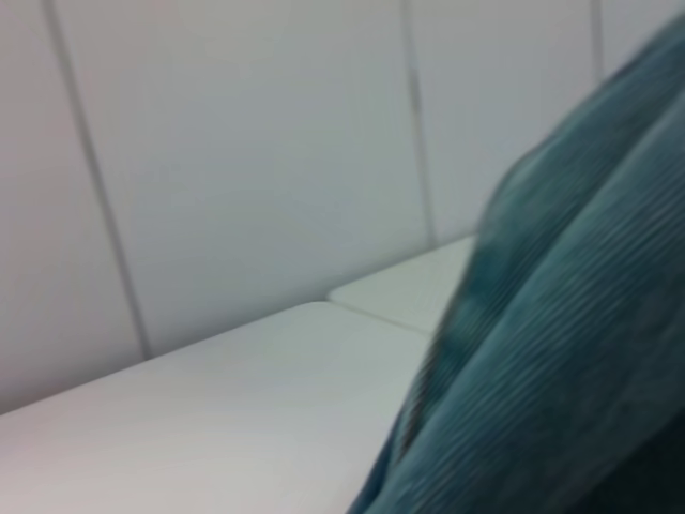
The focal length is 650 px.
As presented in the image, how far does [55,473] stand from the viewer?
45.8 cm

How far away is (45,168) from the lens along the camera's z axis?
1.801 ft

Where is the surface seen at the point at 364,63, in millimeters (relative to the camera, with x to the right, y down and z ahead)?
(16, -210, 699)

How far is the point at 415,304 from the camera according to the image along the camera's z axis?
2.247ft

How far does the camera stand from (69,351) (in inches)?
23.51

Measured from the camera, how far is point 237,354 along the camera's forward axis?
62.0cm

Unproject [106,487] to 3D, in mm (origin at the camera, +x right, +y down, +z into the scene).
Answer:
(-161, 152, 433)

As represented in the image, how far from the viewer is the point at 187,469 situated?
441 mm

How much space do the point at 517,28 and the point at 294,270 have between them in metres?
0.409

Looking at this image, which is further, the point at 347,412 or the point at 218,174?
the point at 218,174

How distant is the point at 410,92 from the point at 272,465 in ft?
1.530

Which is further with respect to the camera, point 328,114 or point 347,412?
point 328,114

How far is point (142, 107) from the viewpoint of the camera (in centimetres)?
58.3

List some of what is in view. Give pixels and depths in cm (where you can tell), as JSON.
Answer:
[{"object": "pale panelled wall", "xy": [247, 162], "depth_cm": 65.1}, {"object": "shorts", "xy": [557, 353]}]

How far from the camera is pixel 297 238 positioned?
2.310ft

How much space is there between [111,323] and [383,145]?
348 mm

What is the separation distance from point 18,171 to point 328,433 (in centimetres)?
33.2
